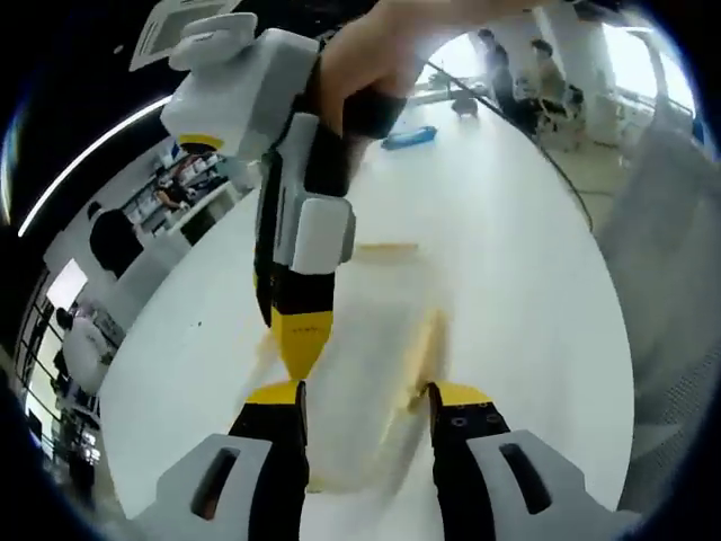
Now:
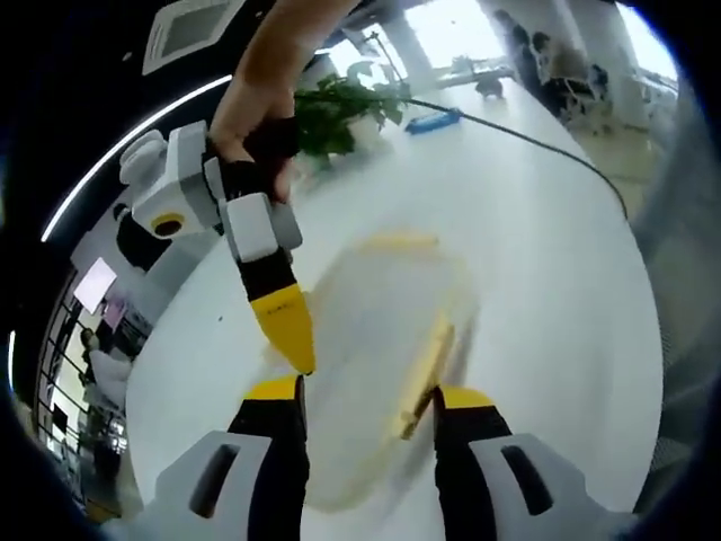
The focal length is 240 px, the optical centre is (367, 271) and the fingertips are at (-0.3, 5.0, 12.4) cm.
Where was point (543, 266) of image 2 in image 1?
[514, 270]
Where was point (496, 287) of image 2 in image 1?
[472, 290]
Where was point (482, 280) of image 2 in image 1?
[459, 283]
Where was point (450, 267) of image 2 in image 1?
[429, 272]
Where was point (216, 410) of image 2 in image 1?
[200, 418]
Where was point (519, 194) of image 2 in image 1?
[491, 206]
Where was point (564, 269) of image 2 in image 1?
[533, 273]
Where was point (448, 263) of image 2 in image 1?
[428, 268]
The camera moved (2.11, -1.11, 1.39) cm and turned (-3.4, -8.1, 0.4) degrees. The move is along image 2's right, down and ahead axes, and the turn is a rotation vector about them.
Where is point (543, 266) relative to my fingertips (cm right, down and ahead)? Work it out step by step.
In image 1: (514, 270)
Lens distortion: too large to triangulate
Depth by eye ≈ 16.9 cm
Right of the camera ≈ 15.5 cm
Down from the camera ≈ -0.5 cm
Offset = (right, down, depth) − fingertips = (15.5, -0.5, 16.9) − (-0.3, 5.0, 12.4) = (15.8, -5.5, 4.5) cm
Between the fingers? no
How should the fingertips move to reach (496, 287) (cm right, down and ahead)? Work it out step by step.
In image 1: (472, 290)
Lens distortion: too large to triangulate
Depth by eye ≈ 18.3 cm
Right of the camera ≈ 11.0 cm
Down from the camera ≈ 1.4 cm
Offset = (right, down, depth) − fingertips = (11.0, 1.4, 18.3) − (-0.3, 5.0, 12.4) = (11.3, -3.6, 5.9) cm
Between the fingers? no
